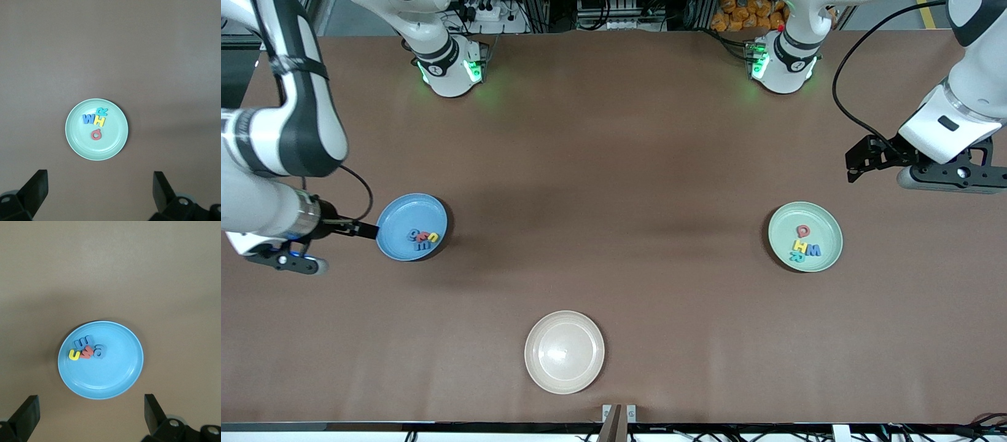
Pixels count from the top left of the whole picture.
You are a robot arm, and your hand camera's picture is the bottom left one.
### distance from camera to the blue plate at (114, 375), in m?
0.446

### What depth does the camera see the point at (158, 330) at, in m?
0.436

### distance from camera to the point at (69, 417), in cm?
46.5

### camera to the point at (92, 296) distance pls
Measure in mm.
390

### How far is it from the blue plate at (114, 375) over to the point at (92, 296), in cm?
20.3

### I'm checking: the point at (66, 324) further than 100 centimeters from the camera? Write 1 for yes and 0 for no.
0

